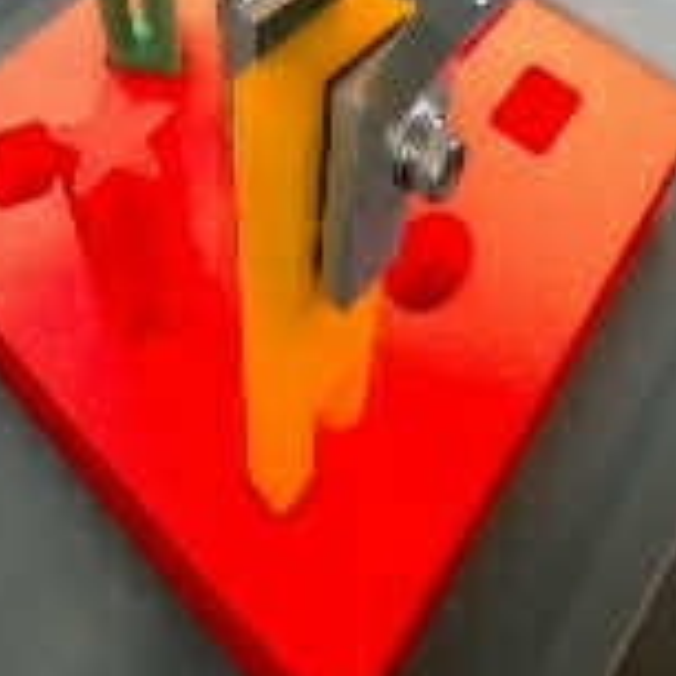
Input: nearer the camera? the point at (625, 368) or the point at (338, 532)
Output: the point at (338, 532)
Input: distance from the red board @ (470, 461) to the red star peg @ (130, 218), in inches?
Output: roughly 4.3 inches
Input: From where this photo was taken, how far away is the red board @ (470, 461), in inches?
Output: roughly 8.0 inches
Input: Please determine whether the point at (178, 616) is closer to the camera than the red star peg @ (130, 218).
Output: nope
